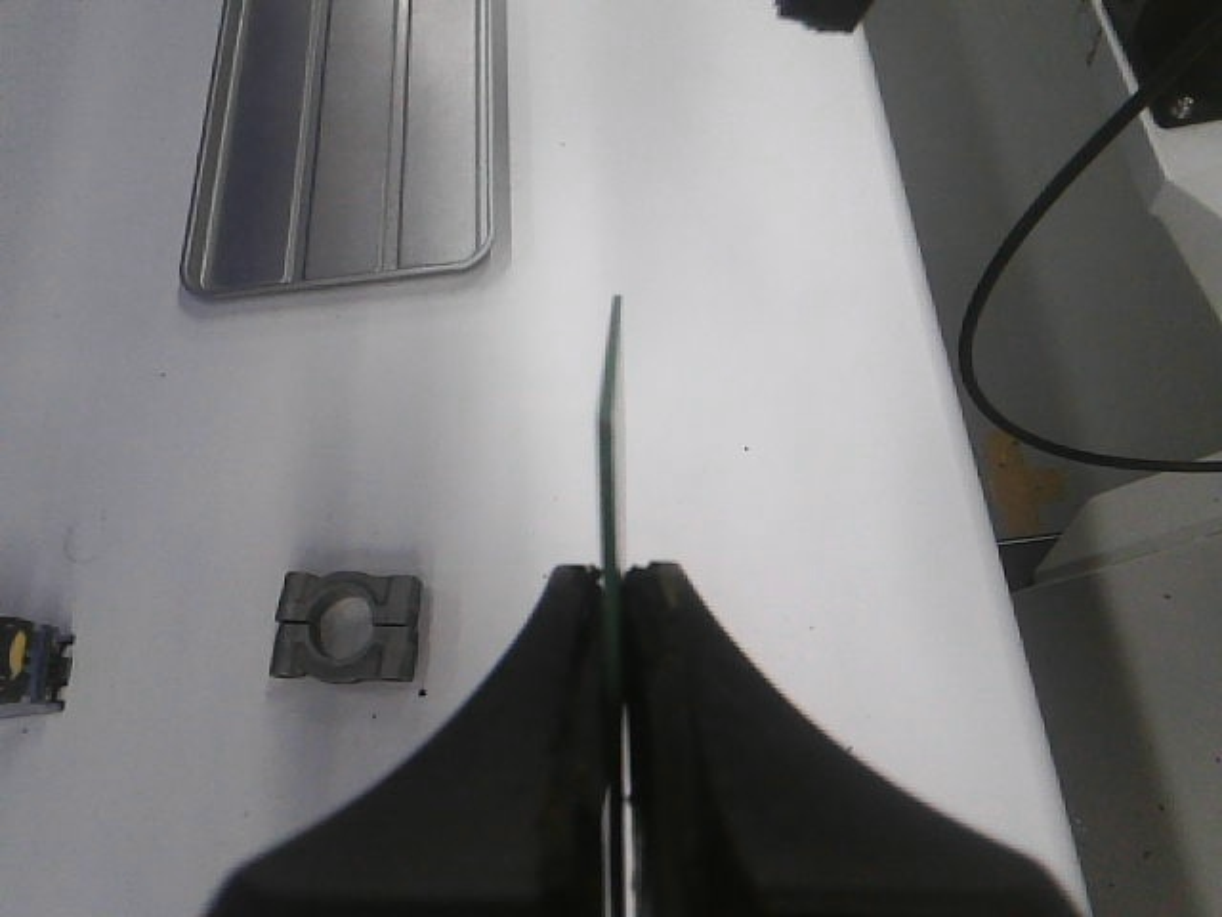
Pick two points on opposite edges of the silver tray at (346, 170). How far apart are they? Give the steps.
Actual size ≈ 14.1 cm
Opposite edges: (201, 148), (489, 148)
Size in the image = 489 − 201 = 288 px
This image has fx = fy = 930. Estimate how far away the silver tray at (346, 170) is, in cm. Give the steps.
Distance = focal length × actual size ÷ size in the image = 930 × 14.1 ÷ 288 = 45.5 cm
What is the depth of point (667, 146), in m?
0.43
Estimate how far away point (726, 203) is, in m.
0.41
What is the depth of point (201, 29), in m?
0.50
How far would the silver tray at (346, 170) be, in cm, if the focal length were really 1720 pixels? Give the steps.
Distance = focal length × actual size ÷ size in the image = 1720 × 14.1 ÷ 288 = 84.2 cm
